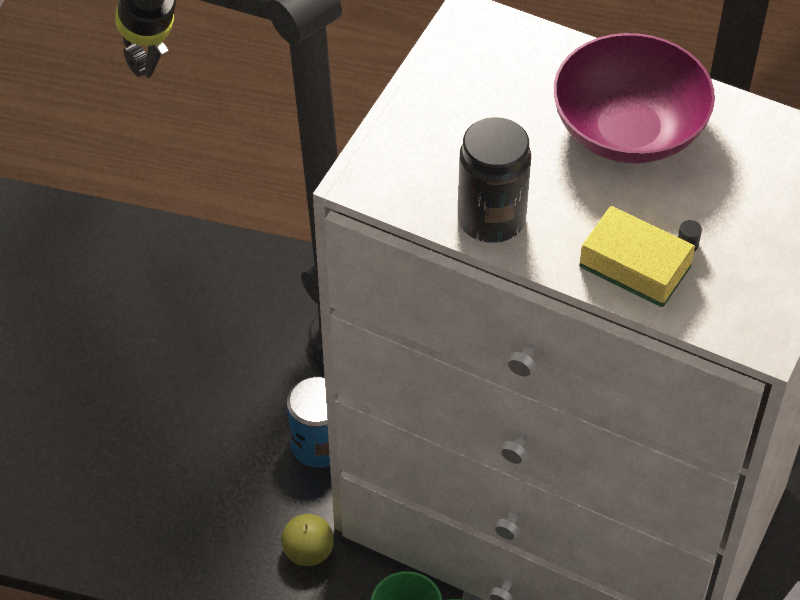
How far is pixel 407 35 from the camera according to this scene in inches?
152.56

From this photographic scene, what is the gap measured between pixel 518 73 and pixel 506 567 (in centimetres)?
61.5

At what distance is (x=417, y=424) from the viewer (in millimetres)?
2050

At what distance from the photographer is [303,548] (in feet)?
7.542

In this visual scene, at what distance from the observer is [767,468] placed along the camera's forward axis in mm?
1908

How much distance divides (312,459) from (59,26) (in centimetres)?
177.8

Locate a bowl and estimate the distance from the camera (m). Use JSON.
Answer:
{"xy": [633, 97], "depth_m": 1.898}

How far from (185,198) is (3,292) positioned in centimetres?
105.7

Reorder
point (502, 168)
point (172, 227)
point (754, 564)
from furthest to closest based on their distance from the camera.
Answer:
point (172, 227)
point (754, 564)
point (502, 168)

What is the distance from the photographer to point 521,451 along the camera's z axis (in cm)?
194.2

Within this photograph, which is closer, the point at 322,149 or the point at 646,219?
the point at 646,219

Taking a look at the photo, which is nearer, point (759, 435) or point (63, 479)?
point (759, 435)

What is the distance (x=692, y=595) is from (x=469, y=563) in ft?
1.002

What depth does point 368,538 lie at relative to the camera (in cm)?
232.1

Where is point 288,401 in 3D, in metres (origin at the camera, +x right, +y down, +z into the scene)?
(-0.140, 0.127, 2.357)

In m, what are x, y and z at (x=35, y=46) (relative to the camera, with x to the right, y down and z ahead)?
(-0.749, -0.521, 3.860)

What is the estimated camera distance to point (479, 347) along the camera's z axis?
187.6 centimetres

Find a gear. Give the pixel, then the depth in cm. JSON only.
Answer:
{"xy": [135, 59], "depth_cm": 251.5}

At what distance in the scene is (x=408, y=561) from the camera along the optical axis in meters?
2.317
